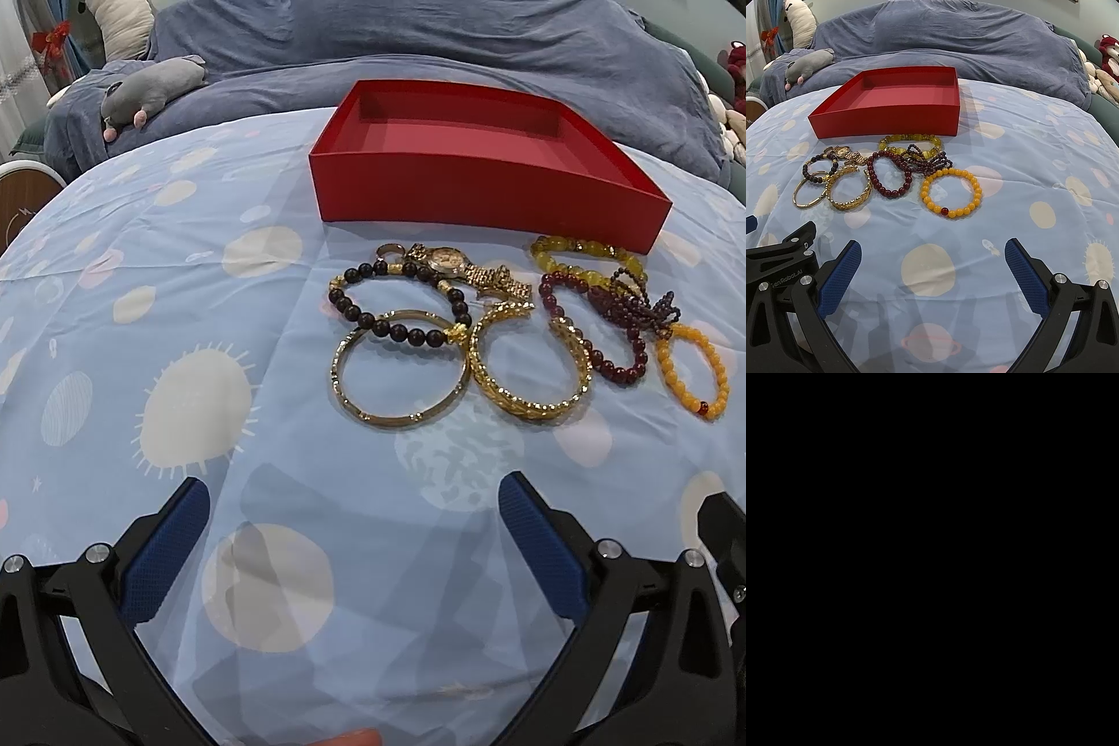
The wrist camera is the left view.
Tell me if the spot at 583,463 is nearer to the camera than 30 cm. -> yes
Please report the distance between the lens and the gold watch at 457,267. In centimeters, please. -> 18 cm
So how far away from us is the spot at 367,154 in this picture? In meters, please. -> 0.17 m
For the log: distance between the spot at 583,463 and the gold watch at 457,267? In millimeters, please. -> 115 mm
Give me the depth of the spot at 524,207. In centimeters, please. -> 19 cm
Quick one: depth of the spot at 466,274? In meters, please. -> 0.18 m
